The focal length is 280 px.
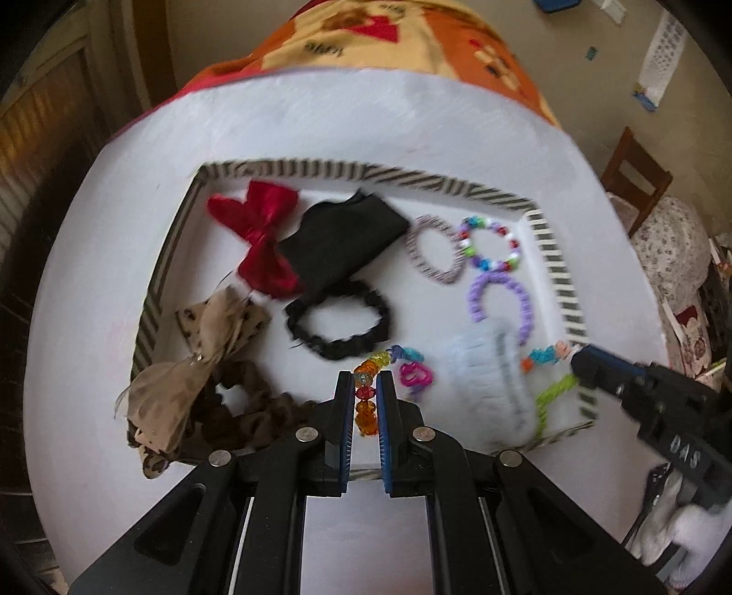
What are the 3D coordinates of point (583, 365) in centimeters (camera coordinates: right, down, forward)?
(12.9, 3.4, 12.8)

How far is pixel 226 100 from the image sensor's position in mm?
225

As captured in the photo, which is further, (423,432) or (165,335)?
(165,335)

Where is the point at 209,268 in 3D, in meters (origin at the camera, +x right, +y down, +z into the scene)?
(-0.120, -0.029, 0.191)

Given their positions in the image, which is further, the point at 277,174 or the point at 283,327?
the point at 277,174

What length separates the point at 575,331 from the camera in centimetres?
19.4

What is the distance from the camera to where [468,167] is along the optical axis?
277 mm

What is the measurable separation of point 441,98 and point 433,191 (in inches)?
6.05

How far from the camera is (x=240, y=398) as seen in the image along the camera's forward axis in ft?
0.507

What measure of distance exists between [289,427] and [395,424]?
8.2 centimetres

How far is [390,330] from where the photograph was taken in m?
0.190

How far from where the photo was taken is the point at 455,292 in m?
0.219

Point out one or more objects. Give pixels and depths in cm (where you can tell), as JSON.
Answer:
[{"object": "pink charm", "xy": [415, 375], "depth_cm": 18.2}, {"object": "brown scrunchie", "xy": [246, 412], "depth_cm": 14.0}, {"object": "striped tray", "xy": [549, 243], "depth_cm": 22.8}, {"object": "multicolour bead bracelet", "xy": [492, 245]}, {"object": "orange bead strand", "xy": [366, 410]}, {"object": "white table", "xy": [366, 119], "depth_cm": 25.3}]

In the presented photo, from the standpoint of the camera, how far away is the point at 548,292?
228mm

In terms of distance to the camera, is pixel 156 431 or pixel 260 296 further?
pixel 260 296

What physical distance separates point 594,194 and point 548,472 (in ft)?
1.466

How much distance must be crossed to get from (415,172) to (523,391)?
192 millimetres

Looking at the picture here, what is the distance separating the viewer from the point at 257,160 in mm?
201
